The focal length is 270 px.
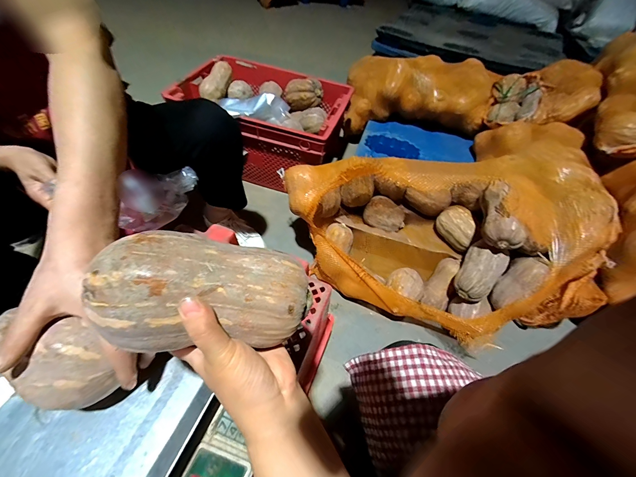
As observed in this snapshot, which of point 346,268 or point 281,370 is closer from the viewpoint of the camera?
point 281,370

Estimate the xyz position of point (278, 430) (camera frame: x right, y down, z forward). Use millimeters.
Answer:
(-29, 142, 199)

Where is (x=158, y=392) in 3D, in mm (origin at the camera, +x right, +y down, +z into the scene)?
(-190, 184, 320)

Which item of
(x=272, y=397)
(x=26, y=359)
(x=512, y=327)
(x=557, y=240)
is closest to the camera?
(x=272, y=397)

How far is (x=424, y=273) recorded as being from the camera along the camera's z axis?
889 mm

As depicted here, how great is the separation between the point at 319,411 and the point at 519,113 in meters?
1.30

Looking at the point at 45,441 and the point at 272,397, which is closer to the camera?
the point at 272,397

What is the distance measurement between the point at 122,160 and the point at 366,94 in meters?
1.15

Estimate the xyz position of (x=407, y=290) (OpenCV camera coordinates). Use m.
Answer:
(0.258, 0.150, 0.773)

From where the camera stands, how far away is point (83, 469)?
0.903 feet

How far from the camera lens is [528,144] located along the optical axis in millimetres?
932

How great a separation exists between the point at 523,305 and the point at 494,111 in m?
0.86

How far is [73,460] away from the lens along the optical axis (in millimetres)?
278

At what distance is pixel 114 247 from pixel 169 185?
47.8cm

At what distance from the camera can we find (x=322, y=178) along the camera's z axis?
73.6cm

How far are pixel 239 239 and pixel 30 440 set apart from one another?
25.67 inches

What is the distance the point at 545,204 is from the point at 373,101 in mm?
823

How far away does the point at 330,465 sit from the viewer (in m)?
0.21

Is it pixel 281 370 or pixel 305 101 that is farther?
pixel 305 101

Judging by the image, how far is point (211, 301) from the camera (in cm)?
20.3

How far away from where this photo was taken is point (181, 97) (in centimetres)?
97.4

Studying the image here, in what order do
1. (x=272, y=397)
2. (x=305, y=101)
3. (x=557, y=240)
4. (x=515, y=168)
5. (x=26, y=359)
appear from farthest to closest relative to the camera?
(x=305, y=101) > (x=515, y=168) > (x=557, y=240) > (x=26, y=359) > (x=272, y=397)

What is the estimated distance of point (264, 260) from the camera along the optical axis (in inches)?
8.85
